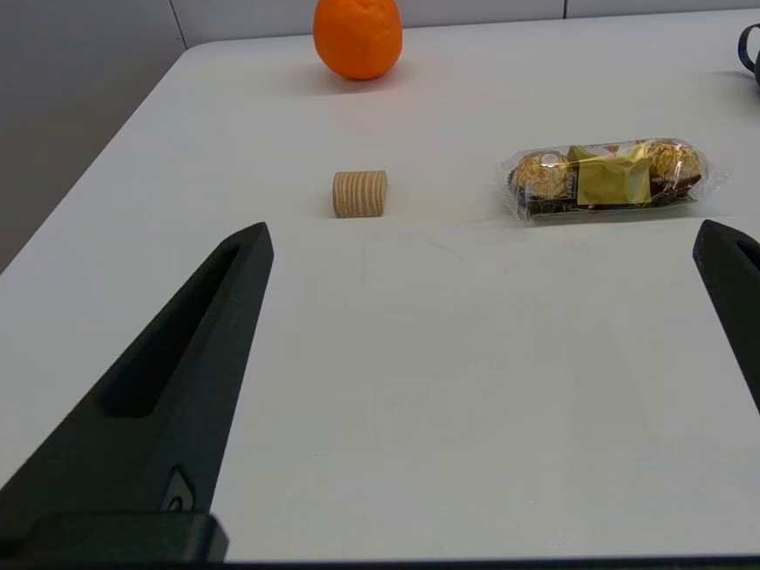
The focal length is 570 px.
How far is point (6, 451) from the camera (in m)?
0.233
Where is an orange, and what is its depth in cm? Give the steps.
Pixel: (356, 24)
Endpoints: (313, 31), (401, 31)
Span in pixels = 401 − 313 = 88 px
Real span ≈ 7.1 cm
Depth = focal length × real span / span in pixels = 570 × 7.1 / 88 = 46.0 cm
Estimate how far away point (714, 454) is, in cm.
21.6
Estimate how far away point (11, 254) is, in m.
0.760
